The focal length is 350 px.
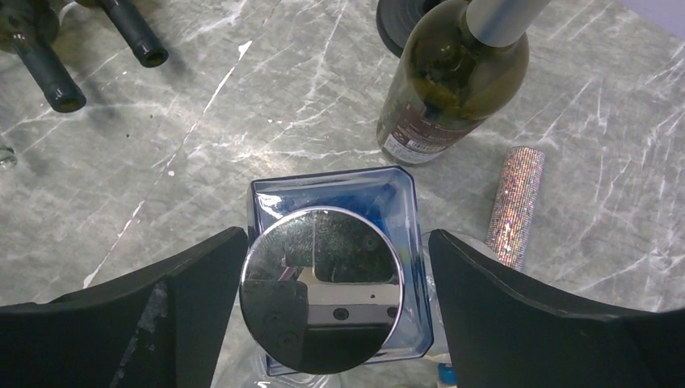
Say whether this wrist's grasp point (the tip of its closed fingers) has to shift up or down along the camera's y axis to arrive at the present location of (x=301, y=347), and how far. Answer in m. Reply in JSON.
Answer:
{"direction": "down", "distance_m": 0.026}

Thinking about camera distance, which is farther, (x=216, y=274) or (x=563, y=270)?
(x=563, y=270)

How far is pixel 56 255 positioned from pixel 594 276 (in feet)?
1.92

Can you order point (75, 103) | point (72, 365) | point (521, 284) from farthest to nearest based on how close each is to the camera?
point (75, 103) > point (521, 284) > point (72, 365)

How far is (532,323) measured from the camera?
0.07 m

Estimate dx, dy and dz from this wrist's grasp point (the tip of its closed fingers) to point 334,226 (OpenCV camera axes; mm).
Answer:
(1, -9, -48)

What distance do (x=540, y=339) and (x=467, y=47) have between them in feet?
0.51

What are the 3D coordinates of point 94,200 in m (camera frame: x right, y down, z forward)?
(-0.276, 0.008, 0.376)

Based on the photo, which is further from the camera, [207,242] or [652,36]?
[652,36]

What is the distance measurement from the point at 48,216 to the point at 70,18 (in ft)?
0.74

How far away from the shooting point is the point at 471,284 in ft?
0.33

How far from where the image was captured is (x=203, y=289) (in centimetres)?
11.0

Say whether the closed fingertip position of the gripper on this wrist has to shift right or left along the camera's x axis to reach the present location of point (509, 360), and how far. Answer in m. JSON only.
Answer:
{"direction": "right", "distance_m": 0.041}

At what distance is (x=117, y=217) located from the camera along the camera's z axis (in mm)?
375

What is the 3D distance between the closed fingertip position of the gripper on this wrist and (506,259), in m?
0.26

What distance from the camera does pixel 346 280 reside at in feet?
0.33

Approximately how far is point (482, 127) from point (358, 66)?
15.8 centimetres

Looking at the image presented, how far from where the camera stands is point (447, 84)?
20.0 centimetres

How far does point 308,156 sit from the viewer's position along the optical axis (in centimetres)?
38.9

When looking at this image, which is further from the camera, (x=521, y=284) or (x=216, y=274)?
(x=216, y=274)

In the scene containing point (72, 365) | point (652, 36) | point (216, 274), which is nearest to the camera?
point (72, 365)

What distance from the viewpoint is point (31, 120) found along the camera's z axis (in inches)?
15.09

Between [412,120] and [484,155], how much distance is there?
0.602 feet

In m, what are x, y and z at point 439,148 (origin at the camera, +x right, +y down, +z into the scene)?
(0.074, -0.036, 0.287)

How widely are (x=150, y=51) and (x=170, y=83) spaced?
50 mm

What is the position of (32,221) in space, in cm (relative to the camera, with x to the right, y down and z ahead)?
(-33.9, 3.2, 37.2)

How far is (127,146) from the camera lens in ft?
1.26
